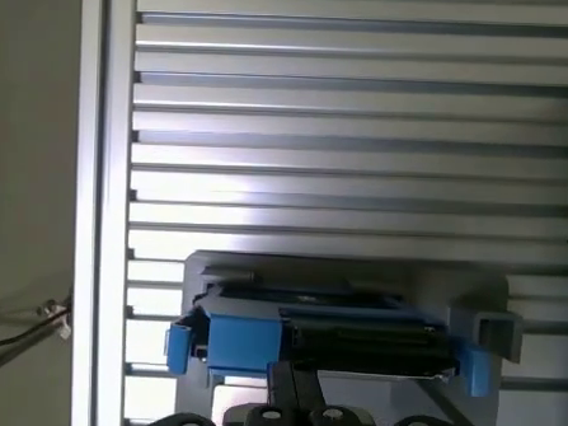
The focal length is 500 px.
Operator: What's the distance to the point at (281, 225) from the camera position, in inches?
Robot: About 13.3 in
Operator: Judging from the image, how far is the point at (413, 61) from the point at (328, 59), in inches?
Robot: About 2.2 in
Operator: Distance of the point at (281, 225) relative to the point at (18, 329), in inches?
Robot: About 41.7 in
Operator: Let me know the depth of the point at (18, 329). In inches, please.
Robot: About 45.0 in
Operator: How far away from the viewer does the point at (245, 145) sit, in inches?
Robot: About 13.3 in
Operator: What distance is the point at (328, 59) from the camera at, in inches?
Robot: About 13.3 in
